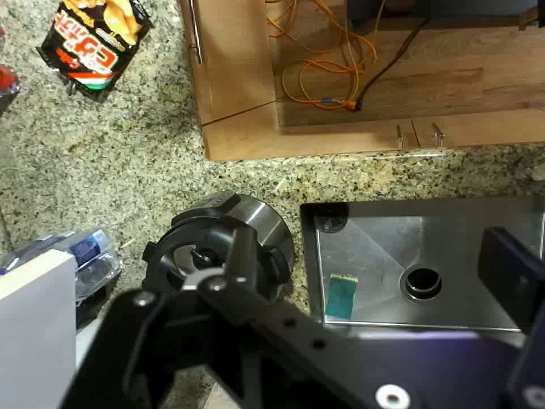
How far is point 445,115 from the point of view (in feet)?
4.96

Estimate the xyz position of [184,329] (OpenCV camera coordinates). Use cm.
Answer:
(-2.3, 3.3, 11.1)

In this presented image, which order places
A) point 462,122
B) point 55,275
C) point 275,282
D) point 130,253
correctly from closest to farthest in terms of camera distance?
point 55,275
point 275,282
point 130,253
point 462,122

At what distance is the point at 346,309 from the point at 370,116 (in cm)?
80.6

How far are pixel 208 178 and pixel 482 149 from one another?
54.5cm

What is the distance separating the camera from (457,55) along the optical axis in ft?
4.75

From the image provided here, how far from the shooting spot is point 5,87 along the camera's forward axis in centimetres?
91.5

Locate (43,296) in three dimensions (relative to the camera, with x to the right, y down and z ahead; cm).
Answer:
(-14.4, 5.8, 27.0)

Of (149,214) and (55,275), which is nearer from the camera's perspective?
(55,275)

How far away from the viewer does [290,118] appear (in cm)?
164.1

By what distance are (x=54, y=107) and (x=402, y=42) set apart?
1.15 m

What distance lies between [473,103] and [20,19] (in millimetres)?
1389

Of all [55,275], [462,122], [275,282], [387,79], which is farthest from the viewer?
[387,79]

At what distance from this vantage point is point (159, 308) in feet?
0.34

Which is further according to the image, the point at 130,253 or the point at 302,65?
the point at 302,65

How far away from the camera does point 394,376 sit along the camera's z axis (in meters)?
0.07

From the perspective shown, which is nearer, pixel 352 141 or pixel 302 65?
pixel 352 141

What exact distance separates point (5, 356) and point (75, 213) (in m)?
0.85

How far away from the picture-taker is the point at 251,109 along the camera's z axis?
1264 mm

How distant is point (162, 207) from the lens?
95.9cm

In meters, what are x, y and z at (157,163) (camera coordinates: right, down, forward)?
(-0.251, -0.090, 0.926)

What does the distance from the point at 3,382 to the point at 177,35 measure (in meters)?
0.72

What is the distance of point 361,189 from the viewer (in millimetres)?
820
